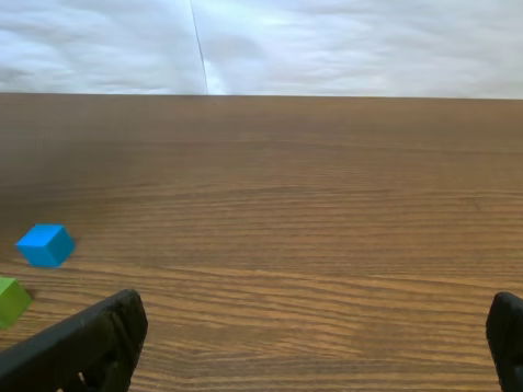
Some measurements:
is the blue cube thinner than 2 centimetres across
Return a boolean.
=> false
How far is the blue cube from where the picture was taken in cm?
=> 30
